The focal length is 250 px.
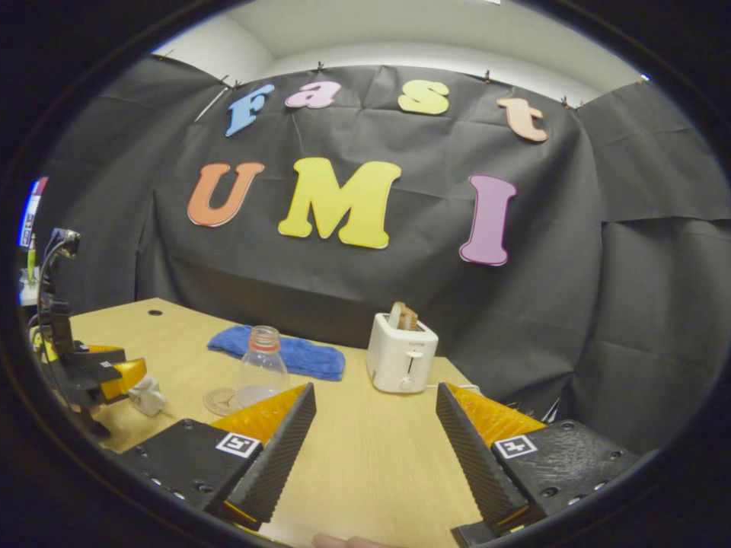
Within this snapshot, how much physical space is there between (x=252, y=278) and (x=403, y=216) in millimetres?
562

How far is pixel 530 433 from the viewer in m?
0.058

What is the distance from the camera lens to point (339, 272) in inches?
29.88

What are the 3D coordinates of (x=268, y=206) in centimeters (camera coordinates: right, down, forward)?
(-35.9, -28.1, 82.6)

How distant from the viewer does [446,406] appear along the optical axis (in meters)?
0.114

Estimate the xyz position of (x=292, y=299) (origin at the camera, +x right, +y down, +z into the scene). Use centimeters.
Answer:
(-24.2, 9.5, 78.6)

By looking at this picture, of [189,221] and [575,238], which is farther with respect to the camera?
[189,221]

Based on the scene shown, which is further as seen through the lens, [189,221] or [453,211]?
[189,221]

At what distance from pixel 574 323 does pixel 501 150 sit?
2.282ft

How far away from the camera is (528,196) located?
613 millimetres

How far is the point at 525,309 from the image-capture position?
60.6cm

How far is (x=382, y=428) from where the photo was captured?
0.359 m

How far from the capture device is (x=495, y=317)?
65.8 centimetres

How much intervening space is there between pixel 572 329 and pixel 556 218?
1.270 ft

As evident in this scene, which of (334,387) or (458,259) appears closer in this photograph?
(334,387)

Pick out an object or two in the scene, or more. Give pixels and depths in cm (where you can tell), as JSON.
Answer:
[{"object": "teapot", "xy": [148, 396]}, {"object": "bottle", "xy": [260, 367], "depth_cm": 21.6}]

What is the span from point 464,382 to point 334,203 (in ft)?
2.383

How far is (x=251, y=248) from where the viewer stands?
32.04 inches
